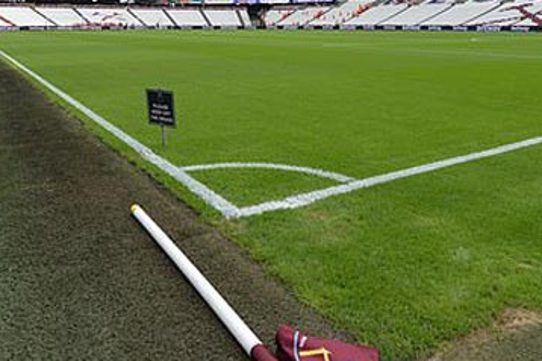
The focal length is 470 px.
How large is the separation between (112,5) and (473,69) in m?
67.0

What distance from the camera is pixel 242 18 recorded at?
7247 cm

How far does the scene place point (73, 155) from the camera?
5055 millimetres

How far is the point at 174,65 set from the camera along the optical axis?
47.1ft

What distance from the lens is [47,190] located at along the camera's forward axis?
4022 millimetres

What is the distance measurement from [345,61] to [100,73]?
309 inches

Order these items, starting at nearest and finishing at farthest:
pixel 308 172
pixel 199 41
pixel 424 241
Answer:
pixel 424 241 < pixel 308 172 < pixel 199 41

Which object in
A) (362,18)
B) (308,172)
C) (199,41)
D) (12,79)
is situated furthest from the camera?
(362,18)

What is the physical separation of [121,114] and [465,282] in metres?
5.75

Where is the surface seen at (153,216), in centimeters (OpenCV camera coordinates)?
(-86, 25, 349)

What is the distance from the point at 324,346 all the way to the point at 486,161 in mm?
3424

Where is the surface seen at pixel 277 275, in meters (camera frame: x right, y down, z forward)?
(0.04, 0.52, 2.67)

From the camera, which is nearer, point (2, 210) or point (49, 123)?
point (2, 210)

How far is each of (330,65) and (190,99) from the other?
22.8ft

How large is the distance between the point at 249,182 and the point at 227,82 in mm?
6846

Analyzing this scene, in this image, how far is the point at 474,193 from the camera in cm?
386

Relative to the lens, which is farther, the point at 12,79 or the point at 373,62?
the point at 373,62

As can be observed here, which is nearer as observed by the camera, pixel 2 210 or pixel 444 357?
pixel 444 357

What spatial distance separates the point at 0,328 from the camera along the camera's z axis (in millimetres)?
2242

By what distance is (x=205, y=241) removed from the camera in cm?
307

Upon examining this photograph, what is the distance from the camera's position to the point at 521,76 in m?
11.2

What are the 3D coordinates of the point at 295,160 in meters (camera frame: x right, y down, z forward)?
(0.25, -0.22, 4.77)

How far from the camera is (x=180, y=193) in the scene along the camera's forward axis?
12.7 feet
